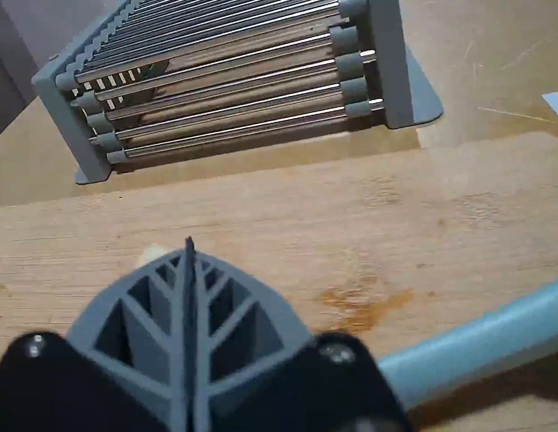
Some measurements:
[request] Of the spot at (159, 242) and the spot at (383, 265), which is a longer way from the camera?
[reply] Farther: the spot at (159, 242)
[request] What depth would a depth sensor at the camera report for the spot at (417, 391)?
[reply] The camera is 115 millimetres from the spot at (417, 391).
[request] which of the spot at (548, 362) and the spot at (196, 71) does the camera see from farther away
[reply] My answer is the spot at (196, 71).
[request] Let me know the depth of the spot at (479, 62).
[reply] I'd estimate 298 millimetres.
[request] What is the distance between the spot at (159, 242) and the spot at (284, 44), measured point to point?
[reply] Straight line: 133 millimetres.
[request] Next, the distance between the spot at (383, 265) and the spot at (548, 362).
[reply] Estimated: 64 millimetres.
